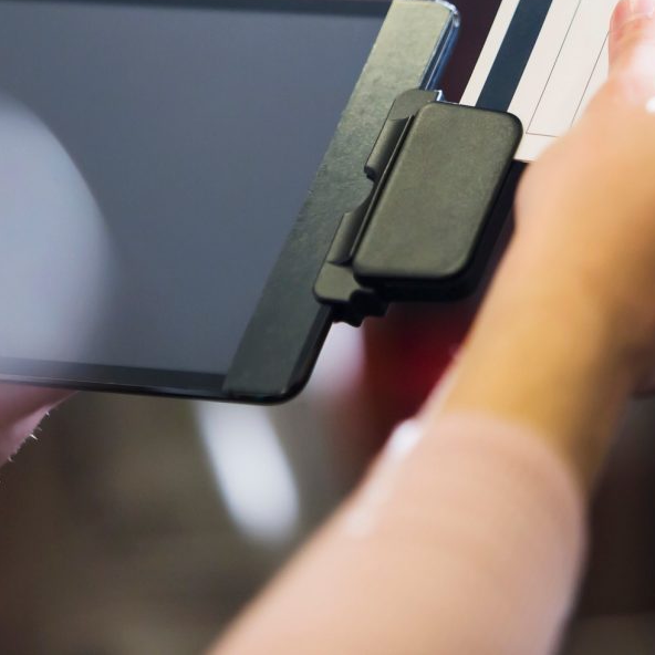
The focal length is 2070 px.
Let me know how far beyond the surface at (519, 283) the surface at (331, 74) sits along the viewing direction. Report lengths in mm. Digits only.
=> 82
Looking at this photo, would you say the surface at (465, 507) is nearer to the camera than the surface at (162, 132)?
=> yes
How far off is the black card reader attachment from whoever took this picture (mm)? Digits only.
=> 501
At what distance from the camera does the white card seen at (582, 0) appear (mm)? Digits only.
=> 525
